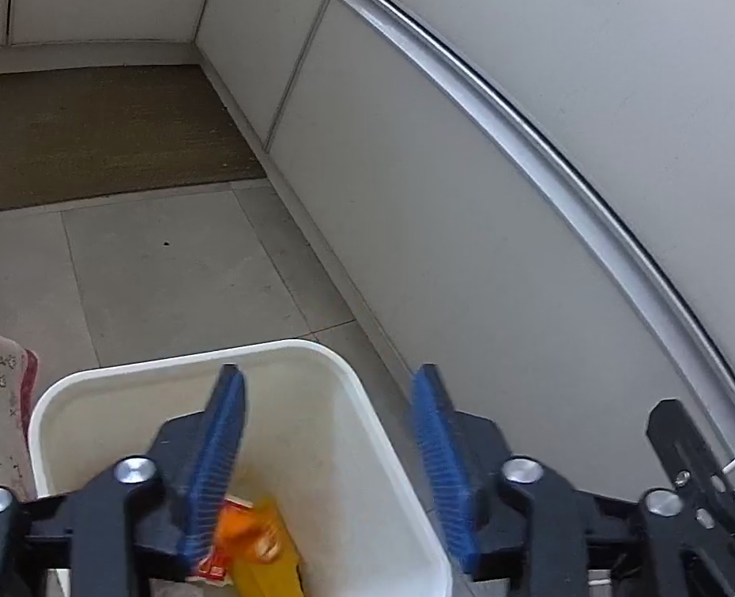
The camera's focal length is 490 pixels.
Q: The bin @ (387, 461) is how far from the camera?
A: about 31.8 centimeters
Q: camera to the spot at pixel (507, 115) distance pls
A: about 41.4 centimeters
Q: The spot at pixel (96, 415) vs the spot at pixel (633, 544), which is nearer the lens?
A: the spot at pixel (633, 544)
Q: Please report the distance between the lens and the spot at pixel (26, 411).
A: about 30.0 centimeters
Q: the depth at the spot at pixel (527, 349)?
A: about 46.3 centimeters
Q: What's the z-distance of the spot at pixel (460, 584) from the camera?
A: about 54.4 centimeters
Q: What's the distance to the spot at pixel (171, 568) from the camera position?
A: about 6.5 centimeters
